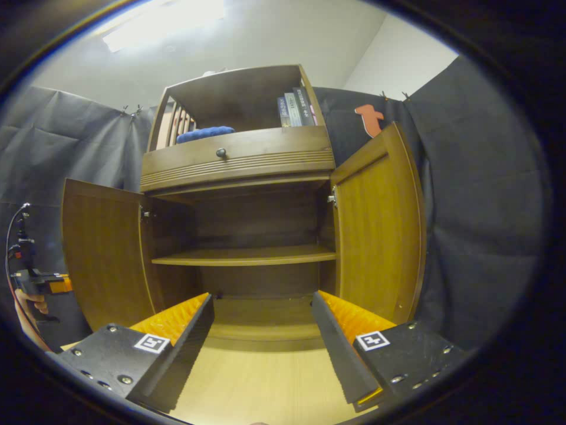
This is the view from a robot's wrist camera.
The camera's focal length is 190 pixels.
Point to the shoe cabinet, then give the depth in inches. Write 'N/A' for anything that's not in the picture.
Answer: [243, 159], 18 in
